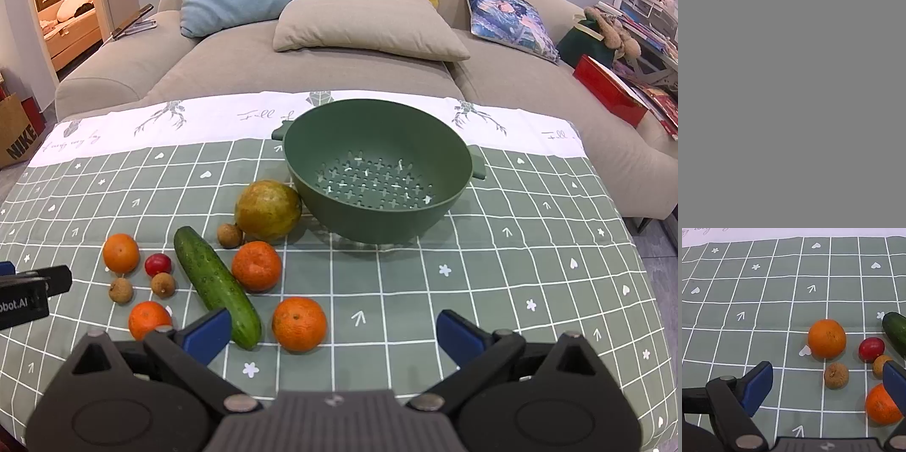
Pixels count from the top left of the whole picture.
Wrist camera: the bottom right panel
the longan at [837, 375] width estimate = 2.7 centimetres.
